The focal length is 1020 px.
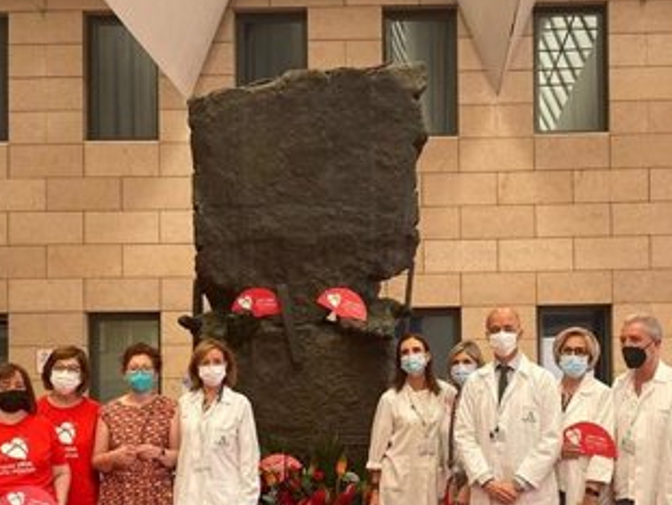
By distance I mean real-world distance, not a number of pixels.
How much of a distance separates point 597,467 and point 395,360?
1493 mm

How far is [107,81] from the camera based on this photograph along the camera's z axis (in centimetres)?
1228

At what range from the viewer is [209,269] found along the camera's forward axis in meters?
5.71

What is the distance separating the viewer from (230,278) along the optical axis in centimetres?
566

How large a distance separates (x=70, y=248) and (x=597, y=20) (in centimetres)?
655

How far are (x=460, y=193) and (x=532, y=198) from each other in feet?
2.64

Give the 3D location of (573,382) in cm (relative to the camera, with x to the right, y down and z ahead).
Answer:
(111, 61, 466)

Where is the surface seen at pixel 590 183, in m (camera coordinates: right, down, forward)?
(2.87, -0.78, 11.41)

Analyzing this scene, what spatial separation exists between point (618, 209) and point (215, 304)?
6805mm

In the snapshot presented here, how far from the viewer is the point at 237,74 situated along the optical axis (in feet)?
39.6

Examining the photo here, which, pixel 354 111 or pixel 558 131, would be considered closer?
pixel 354 111

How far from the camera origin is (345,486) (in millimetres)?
5240

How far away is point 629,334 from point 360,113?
206cm

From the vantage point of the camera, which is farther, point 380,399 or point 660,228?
point 660,228

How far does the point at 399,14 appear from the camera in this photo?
12.1 m

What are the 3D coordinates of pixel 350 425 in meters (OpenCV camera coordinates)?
(0.08, 0.93, 5.43)

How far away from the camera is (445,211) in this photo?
11536 mm

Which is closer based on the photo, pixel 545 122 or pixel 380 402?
pixel 380 402

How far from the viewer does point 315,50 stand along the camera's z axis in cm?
1196

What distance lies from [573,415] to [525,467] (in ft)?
1.09

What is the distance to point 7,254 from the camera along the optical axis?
11.8 meters
